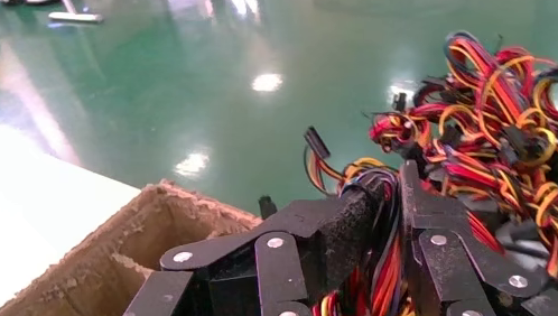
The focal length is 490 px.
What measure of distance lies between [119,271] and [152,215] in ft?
0.233

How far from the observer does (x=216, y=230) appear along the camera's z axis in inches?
21.70

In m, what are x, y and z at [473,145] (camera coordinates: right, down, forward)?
(0.160, -0.011, 0.384)

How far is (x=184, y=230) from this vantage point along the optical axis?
60.0 centimetres

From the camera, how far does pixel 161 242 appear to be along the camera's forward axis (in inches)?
23.63

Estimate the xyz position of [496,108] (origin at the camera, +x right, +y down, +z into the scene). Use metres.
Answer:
(0.175, -0.041, 0.374)

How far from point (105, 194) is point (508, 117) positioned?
892mm

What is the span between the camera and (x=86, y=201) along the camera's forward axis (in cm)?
106.6

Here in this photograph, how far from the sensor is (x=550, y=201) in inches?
12.01

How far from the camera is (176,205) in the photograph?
0.587 metres

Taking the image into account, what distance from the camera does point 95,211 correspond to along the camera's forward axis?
1037 mm

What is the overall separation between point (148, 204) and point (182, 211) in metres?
0.038

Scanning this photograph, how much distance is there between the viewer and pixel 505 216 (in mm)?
330

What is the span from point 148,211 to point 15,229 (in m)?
0.603

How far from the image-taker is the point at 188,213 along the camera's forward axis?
57.8 cm

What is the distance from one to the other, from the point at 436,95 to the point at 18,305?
0.453 metres

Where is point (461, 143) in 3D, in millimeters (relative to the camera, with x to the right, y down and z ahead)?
(151, -12, 390)
